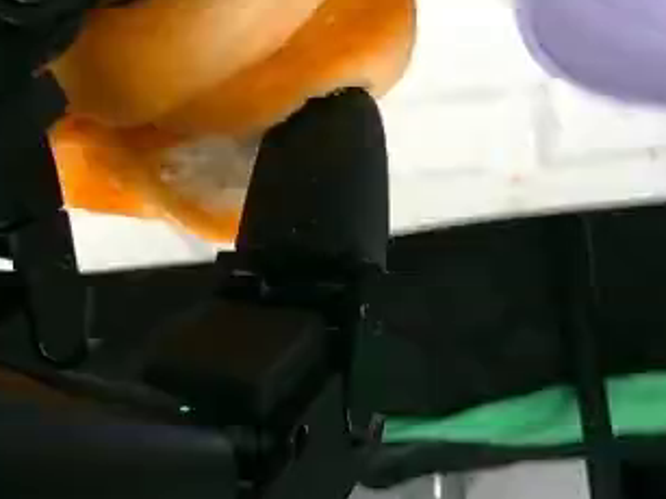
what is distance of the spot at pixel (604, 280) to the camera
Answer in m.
0.668 m
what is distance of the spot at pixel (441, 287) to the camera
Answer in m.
0.650 m
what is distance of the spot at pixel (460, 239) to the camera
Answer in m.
0.650 m
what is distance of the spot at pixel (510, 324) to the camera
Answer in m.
0.657 m
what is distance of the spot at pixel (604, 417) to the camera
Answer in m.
0.697 m
